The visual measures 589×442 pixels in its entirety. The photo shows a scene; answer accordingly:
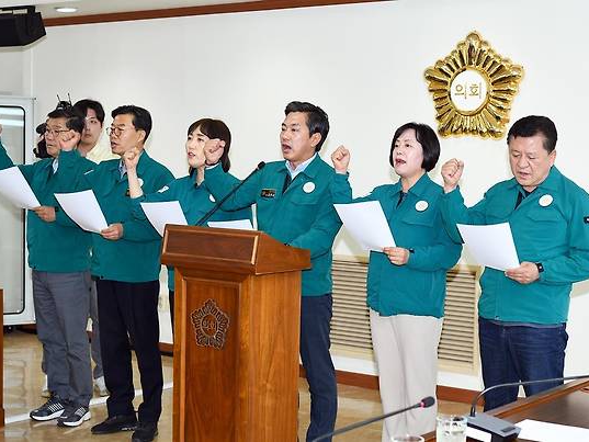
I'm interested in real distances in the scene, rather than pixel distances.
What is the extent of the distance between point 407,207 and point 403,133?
1.00 ft

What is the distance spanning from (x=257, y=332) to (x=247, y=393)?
0.66 ft

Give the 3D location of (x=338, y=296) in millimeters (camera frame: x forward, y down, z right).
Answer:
(6431, 496, 288)

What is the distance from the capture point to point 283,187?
417 cm

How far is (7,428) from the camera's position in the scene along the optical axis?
5165 millimetres

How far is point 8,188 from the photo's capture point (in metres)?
5.03

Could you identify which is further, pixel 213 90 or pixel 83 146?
pixel 213 90

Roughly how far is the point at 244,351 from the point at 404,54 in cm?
324

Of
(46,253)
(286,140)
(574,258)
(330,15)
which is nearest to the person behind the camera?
(574,258)

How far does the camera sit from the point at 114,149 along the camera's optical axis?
4.88 m

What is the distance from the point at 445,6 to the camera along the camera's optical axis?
5.84 m

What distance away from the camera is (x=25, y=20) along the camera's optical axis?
668cm

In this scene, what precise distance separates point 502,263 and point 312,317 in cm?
95

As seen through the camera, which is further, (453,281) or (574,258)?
(453,281)

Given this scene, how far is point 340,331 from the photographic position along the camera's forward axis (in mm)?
6435

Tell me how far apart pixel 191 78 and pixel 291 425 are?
4.09 metres

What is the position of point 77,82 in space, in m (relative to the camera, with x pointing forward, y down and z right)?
(7.77, -1.09, -1.72)

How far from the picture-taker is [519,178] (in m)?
3.61

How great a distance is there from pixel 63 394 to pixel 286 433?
90.0 inches

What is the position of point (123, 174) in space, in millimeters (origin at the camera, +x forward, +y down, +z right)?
(4882, -229, -850)

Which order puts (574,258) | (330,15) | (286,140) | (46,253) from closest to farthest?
(574,258), (286,140), (46,253), (330,15)

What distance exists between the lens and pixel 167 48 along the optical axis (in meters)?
7.25

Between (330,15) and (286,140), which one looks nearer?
(286,140)
